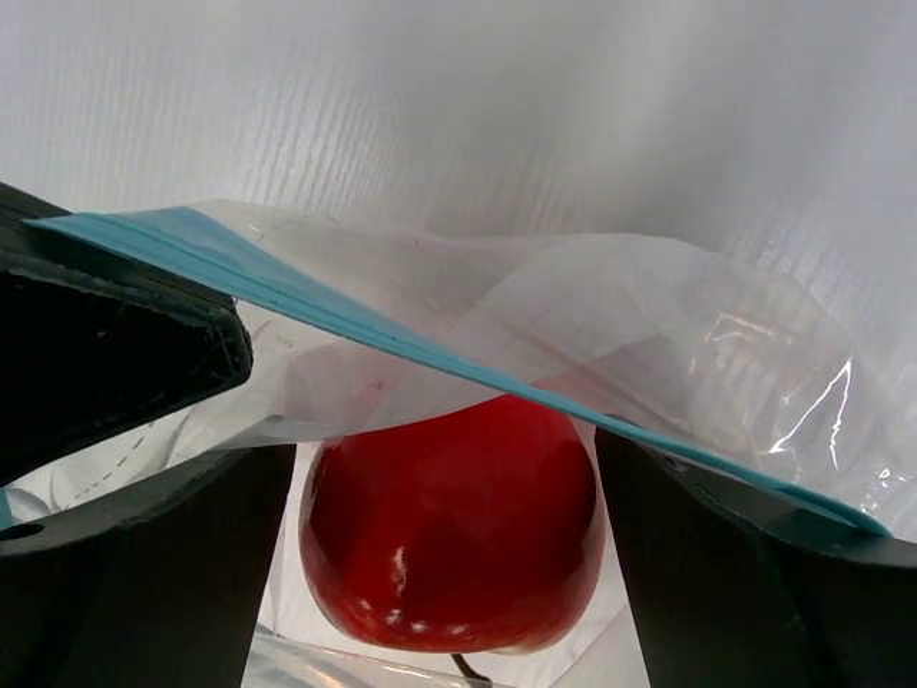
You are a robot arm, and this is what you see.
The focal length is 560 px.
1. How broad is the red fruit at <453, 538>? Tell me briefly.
Just about 6.9 cm.
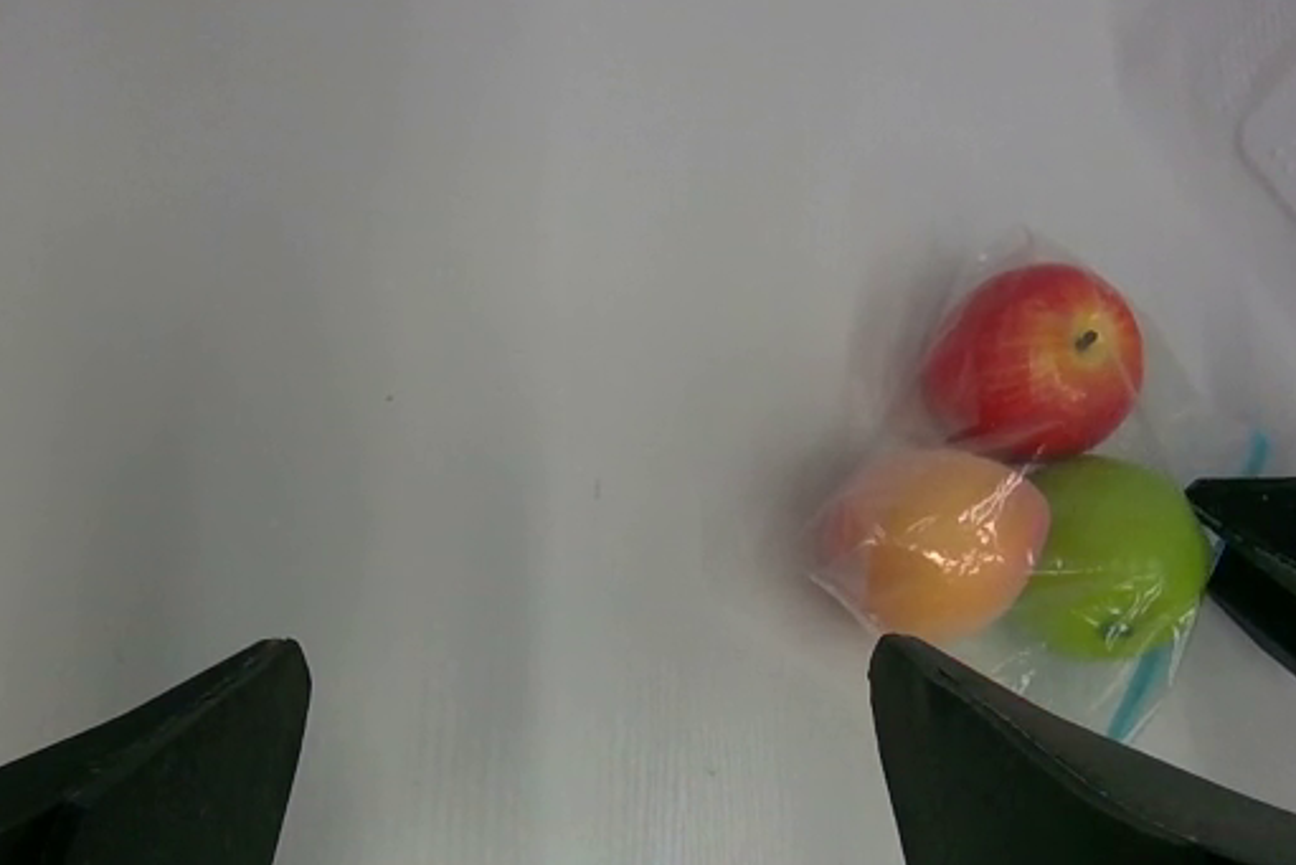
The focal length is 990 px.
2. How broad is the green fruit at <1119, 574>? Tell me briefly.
Just about 6.3 cm.
